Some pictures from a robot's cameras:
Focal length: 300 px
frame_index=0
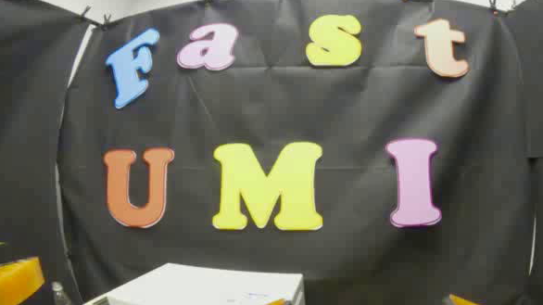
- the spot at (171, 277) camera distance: 70.1 cm
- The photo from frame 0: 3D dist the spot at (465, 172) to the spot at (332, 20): 79.7 cm
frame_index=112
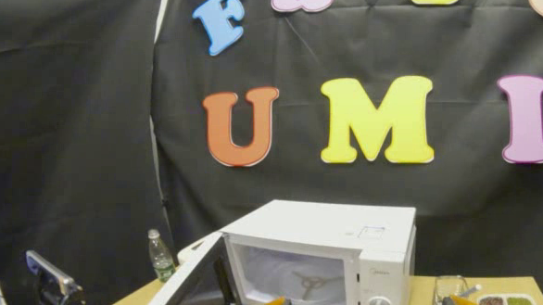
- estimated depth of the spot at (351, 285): 49.1 cm
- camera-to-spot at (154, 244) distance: 75.8 cm
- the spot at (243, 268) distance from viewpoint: 66.5 cm
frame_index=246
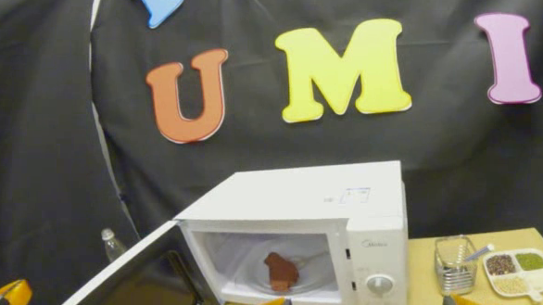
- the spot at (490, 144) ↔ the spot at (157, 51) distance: 112.7 cm
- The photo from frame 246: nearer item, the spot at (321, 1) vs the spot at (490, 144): The spot at (490, 144)
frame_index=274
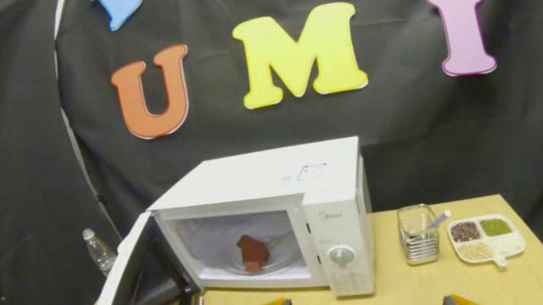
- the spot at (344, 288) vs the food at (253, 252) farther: The food at (253, 252)
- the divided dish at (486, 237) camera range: 47.3 cm
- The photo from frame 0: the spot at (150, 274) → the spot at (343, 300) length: 60.7 cm
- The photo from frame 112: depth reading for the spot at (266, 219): 71.9 cm
